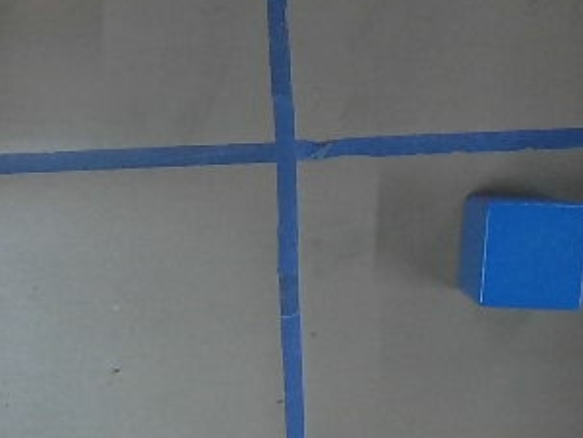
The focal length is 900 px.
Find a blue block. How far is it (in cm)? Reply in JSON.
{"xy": [523, 247], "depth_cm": 41.4}
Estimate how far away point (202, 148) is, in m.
0.451
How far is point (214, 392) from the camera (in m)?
0.479
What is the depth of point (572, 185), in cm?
45.7
